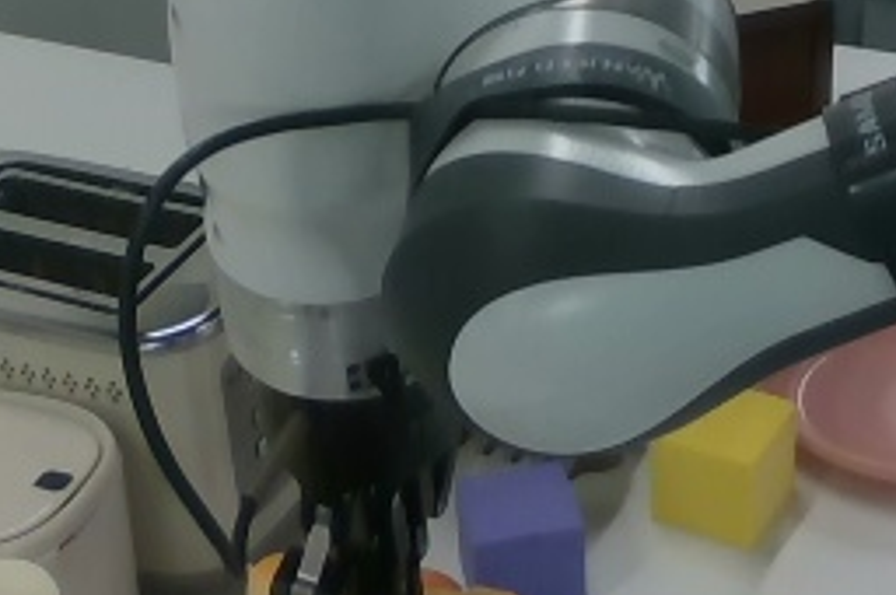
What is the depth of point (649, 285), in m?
0.567
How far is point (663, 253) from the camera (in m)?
0.565
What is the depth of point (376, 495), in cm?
80.0
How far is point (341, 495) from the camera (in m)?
0.775
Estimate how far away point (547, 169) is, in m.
0.582
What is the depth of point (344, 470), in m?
0.765
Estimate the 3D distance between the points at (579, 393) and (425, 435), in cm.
18.8
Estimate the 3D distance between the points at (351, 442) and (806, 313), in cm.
22.4
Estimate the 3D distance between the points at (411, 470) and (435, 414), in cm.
2.3
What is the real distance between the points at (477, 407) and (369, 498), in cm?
20.7
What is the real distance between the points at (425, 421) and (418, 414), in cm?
0.6
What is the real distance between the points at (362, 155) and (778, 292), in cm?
14.7
